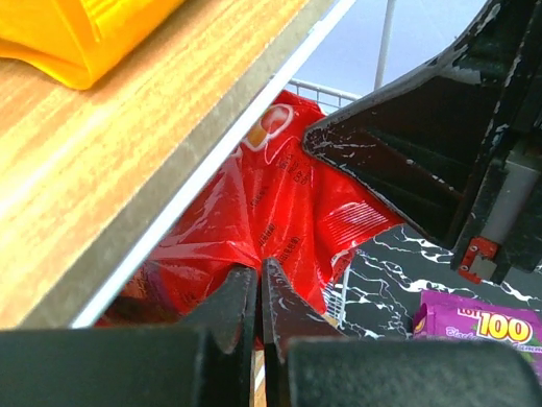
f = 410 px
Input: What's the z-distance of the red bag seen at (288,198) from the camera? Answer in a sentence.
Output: The estimated depth of the red bag seen at (288,198) from the camera is 17.1 centimetres.
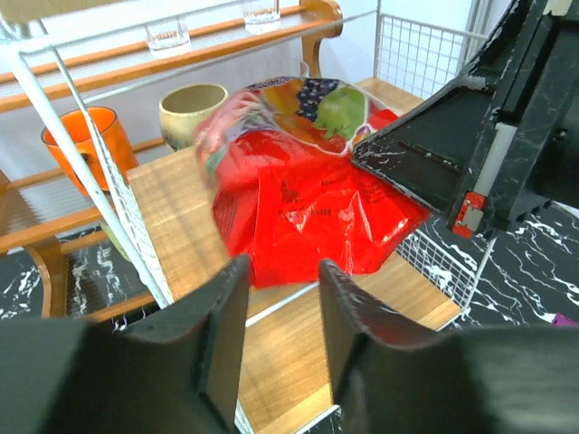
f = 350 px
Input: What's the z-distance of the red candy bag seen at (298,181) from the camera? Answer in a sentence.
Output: The estimated depth of the red candy bag seen at (298,181) from the camera is 20.0 centimetres.
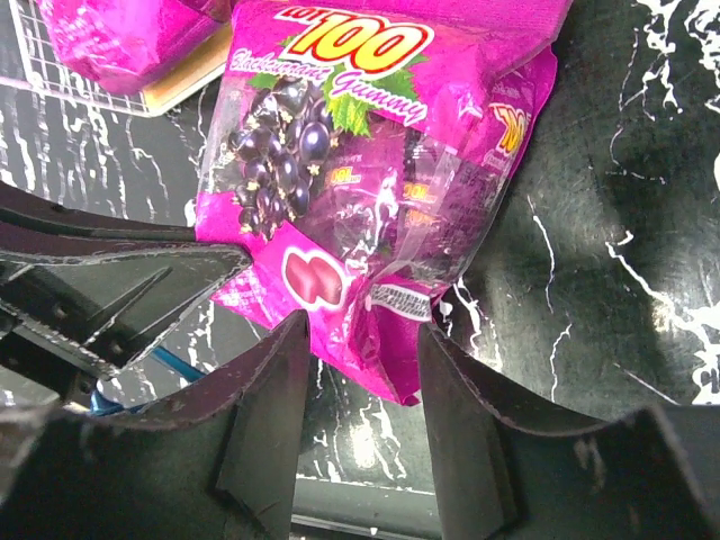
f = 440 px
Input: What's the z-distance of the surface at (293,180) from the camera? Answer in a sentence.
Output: The estimated depth of the surface at (293,180) from the camera is 16.7 centimetres.
